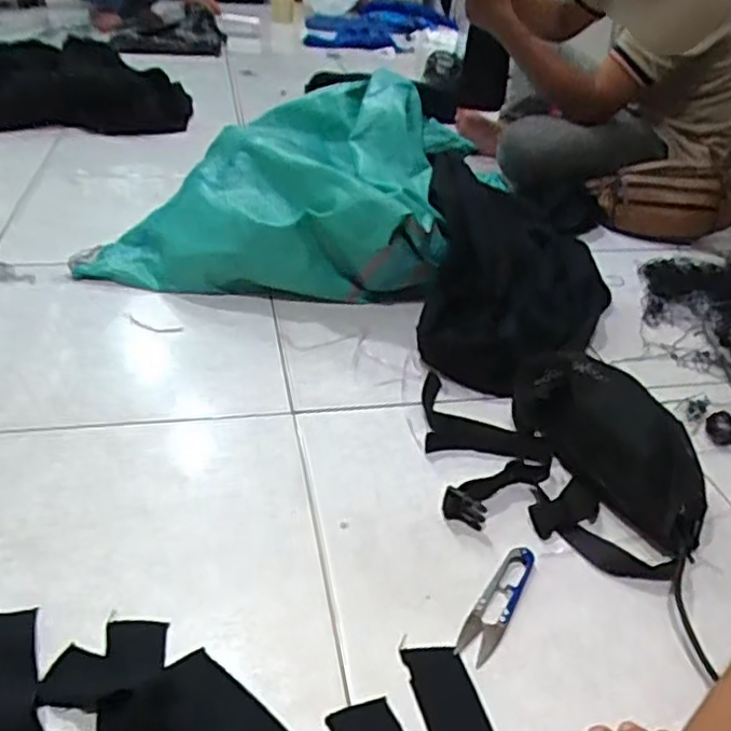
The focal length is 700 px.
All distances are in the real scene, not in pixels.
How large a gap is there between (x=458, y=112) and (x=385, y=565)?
1.226m

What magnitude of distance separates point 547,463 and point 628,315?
1.258 feet

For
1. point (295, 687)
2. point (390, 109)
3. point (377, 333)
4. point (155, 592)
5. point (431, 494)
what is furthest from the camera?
point (390, 109)

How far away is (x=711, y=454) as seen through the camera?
0.738 metres

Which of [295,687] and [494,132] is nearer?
[295,687]

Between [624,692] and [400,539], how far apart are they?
8.08 inches

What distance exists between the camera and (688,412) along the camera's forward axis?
783 mm

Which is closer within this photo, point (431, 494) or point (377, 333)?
point (431, 494)

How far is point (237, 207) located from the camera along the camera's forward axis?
93.4cm

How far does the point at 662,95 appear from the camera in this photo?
1.268 metres

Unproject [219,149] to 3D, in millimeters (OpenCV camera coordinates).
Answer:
(-218, -323, 1049)

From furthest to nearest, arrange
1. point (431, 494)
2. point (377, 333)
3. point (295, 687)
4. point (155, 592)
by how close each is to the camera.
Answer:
1. point (377, 333)
2. point (431, 494)
3. point (155, 592)
4. point (295, 687)

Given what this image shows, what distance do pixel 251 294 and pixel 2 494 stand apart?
1.393 feet

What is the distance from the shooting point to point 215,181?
1.003 meters

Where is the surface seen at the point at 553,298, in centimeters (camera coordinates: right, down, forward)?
(24.3, -8.7, 90.7)

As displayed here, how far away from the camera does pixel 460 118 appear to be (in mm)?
1541

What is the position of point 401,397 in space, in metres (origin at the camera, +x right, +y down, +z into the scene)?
(0.040, 0.036, 0.784)

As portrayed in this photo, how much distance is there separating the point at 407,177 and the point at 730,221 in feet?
1.839

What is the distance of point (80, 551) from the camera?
0.575 metres

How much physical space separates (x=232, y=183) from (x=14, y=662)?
26.41 inches

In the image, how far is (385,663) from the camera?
1.660 ft

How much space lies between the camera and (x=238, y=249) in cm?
91.6

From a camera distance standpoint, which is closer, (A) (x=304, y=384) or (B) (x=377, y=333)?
(A) (x=304, y=384)
